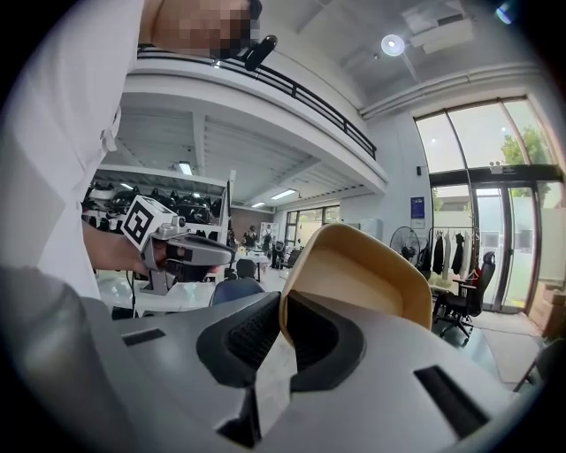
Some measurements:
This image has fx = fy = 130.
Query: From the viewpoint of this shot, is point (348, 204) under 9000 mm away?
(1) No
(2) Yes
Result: 2
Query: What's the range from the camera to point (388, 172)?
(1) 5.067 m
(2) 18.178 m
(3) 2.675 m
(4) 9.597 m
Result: 3
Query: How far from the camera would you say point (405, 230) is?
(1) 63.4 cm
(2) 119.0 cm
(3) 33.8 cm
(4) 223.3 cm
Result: 4
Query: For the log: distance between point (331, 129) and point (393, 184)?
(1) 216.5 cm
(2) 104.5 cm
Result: 1
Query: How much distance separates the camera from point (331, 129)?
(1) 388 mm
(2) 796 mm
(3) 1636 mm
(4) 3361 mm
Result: 3
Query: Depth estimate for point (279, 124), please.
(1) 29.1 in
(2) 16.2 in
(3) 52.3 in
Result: 3
